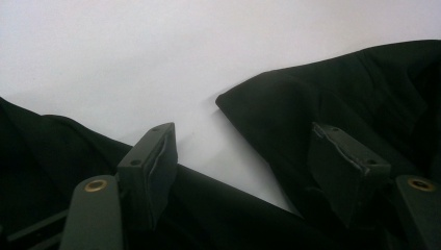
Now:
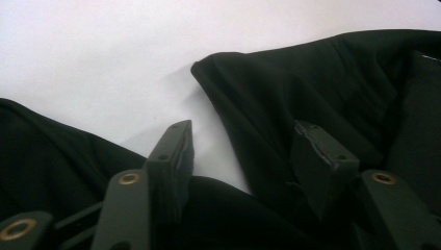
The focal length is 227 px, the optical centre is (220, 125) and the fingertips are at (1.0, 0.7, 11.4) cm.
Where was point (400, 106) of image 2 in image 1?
[434, 123]
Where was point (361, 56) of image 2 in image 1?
[389, 70]
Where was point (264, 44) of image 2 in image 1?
[291, 60]
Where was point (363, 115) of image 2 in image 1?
[393, 130]
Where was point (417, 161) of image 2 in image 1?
out of view
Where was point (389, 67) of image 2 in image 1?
[418, 81]
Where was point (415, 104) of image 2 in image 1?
out of view
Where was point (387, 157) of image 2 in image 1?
[427, 175]
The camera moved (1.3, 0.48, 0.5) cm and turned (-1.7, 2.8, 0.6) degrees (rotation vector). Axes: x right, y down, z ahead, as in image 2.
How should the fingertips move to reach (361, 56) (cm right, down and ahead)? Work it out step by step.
Same point in image 1: (389, 70)
Lens distortion: small
Without the rotation = (389, 70) rotated by (1.7, -2.8, -0.6) degrees = (373, 63)
Parallax in x = 373 − 361 = 12 px
Pixels from centre = 373 − 220 = 153 px
Depth = (focal length × move right − pixels from centre × move ahead) / parallax = (227 × 1.3 − 153 × 0.5) / 12 = (295.1 − 76.5) / 12 = 218.6 / 12 = 18.2 cm
Right of the camera = (x − centre x) × depth / focal length = (361 − 220) × 18.2 / 227 = 11.3 cm
Down from the camera = (y − centre y) × depth / focal length = (56 − 125) × 18.2 / 227 = -5.5 cm
From the fingertips = (right, down, depth) − fingertips = (11.3, -5.5, 18.2) − (1.0, 0.7, 11.4) = (10.3, -6.2, 6.8) cm
Is that point where the fingertips would close? no
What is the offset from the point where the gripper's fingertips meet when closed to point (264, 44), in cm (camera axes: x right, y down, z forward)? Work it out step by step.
Same point in image 1: (291, 60)
Lens distortion: small
Without the rotation = (291, 60) rotated by (1.7, -2.8, -0.6) degrees = (279, 53)
Parallax in x = 279 − 264 = 15 px
Pixels from centre = 279 − 220 = 59 px
Depth = (focal length × move right − pixels from centre × move ahead) / parallax = (227 × 1.3 − 59 × 0.5) / 15 = (295.1 − 29.5) / 15 = 265.6 / 15 = 17.7 cm
Right of the camera = (x − centre x) × depth / focal length = (264 − 220) × 17.7 / 227 = 3.4 cm
Down from the camera = (y − centre y) × depth / focal length = (44 − 125) × 17.7 / 227 = -6.3 cm
From the fingertips = (right, down, depth) − fingertips = (3.4, -6.3, 17.7) − (1.0, 0.7, 11.4) = (2.4, -7.0, 6.3) cm
Is that point where the fingertips would close? no
